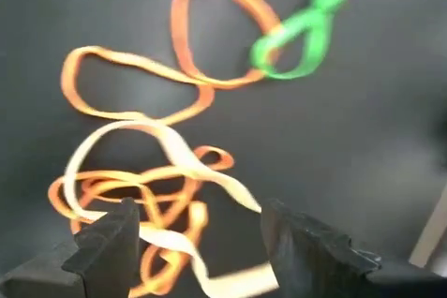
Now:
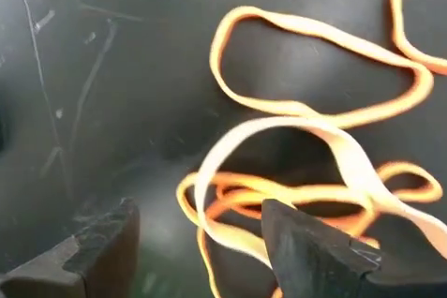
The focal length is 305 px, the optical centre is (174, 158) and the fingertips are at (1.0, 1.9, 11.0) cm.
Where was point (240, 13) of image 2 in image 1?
[81, 51]
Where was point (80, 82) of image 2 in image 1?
out of view
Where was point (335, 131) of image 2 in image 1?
[163, 128]
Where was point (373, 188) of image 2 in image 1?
[194, 165]
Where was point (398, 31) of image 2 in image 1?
[188, 61]
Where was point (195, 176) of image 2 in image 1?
[63, 175]
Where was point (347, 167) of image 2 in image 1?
[174, 152]
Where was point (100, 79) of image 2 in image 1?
out of view
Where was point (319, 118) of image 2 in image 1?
[149, 120]
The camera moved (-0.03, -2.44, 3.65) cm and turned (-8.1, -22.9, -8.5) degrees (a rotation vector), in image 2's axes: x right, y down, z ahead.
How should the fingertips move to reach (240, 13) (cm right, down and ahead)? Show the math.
Match in image 1: (81, 51)
Lens distortion: small, but there's too little parallax to triangulate reliably
Depth by eye ≈ 10.9 cm
Right of the camera = (x − centre x) × depth / focal length = (240 − 174) × 10.9 / 305 = 2.4 cm
Down from the camera = (y − centre y) × depth / focal length = (13 − 158) × 10.9 / 305 = -5.2 cm
Offset = (right, down, depth) − fingertips = (2.4, -5.2, 10.9) − (1.0, 1.9, 11.0) = (1.4, -7.1, -0.1) cm
Is that point where the fingertips would close? no
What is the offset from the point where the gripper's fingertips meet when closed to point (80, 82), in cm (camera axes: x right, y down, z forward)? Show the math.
Match in image 1: out of view, so can't triangulate
Depth by eye ≈ 12.9 cm
Right of the camera = (x − centre x) × depth / focal length = (80 − 174) × 12.9 / 305 = -4.0 cm
Down from the camera = (y − centre y) × depth / focal length = (82 − 158) × 12.9 / 305 = -3.2 cm
Offset = (right, down, depth) − fingertips = (-4.0, -3.2, 12.9) − (1.0, 1.9, 11.0) = (-5.0, -5.1, 1.9) cm
Is that point where the fingertips would close? no
